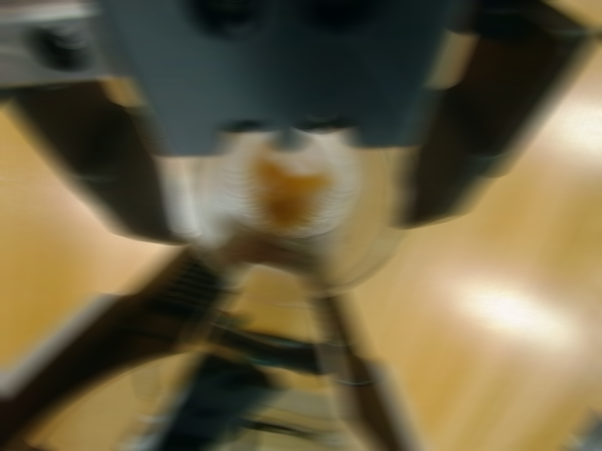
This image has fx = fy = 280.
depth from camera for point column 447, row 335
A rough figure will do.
23 centimetres
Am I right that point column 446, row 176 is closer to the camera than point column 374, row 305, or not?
Yes
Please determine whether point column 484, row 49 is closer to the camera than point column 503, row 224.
Yes
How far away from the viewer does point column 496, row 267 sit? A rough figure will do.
21 centimetres
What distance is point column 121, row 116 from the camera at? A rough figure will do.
8 centimetres
